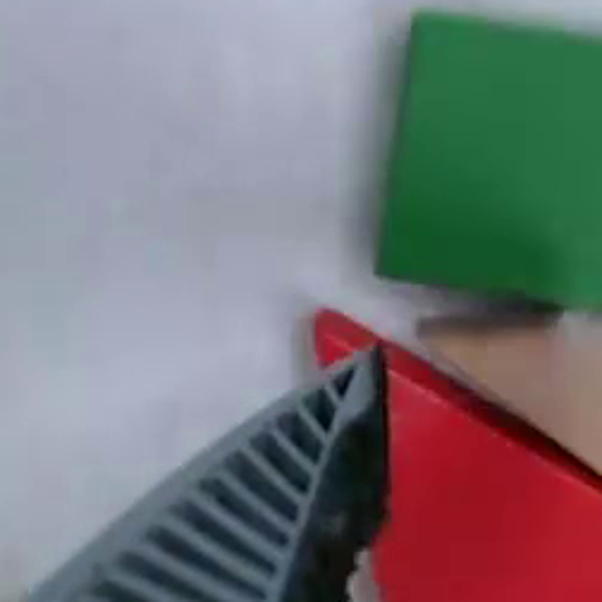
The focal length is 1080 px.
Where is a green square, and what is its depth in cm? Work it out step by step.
Pixel: (533, 161)
Opposite edges: (509, 296), (554, 28)
Span in the image = sqrt((554 - 509)**2 + (296 - 28)**2) = 272 px
Actual span ~ 3.5 cm
Distance from the camera = focal length * actual span / span in the image = 1080 * 3.5 / 272 = 13.9 cm
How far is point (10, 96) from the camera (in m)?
0.14
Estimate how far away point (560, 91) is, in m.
0.13
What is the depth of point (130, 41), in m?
0.14
